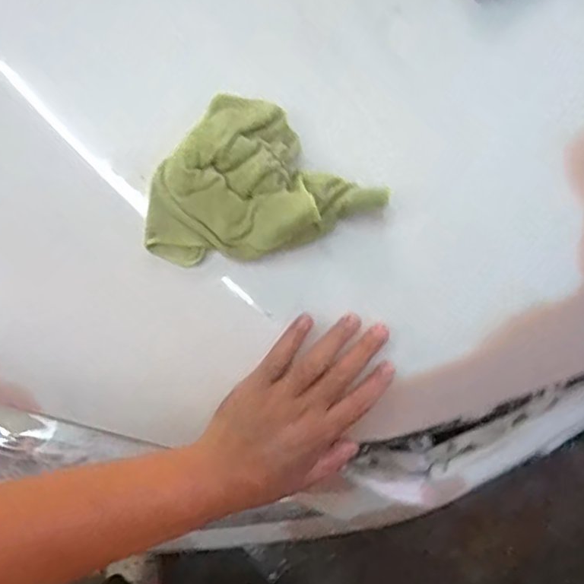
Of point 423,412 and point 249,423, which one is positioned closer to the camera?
point 249,423

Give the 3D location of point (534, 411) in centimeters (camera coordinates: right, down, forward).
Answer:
(30.4, 15.0, 75.9)

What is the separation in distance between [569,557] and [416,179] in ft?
4.030

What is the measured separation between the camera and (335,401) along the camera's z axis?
471mm

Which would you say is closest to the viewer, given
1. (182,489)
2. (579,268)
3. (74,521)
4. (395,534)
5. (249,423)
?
(74,521)

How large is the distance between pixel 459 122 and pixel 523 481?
114.1 cm

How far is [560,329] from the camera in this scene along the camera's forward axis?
54.1cm

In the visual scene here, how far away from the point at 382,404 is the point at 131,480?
0.224 metres

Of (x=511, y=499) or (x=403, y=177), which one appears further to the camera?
(x=511, y=499)

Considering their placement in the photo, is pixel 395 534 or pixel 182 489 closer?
pixel 182 489

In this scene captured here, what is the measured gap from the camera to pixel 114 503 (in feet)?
1.262

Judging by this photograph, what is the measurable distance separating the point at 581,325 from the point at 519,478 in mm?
995

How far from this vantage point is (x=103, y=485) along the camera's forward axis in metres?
0.381

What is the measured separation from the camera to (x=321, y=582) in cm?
132.3

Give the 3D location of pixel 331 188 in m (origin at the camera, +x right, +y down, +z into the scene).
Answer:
(0.029, -0.078, 0.449)

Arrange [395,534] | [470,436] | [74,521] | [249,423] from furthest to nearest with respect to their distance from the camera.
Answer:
[395,534]
[470,436]
[249,423]
[74,521]

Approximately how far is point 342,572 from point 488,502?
38.1 cm

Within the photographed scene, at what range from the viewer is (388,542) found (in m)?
1.332

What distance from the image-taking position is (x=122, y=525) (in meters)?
0.390

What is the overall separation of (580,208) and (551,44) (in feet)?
0.453

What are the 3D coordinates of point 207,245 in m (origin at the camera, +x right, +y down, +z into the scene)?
(-0.064, -0.034, 0.446)

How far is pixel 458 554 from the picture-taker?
1.379 m

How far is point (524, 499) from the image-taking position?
140.9 centimetres
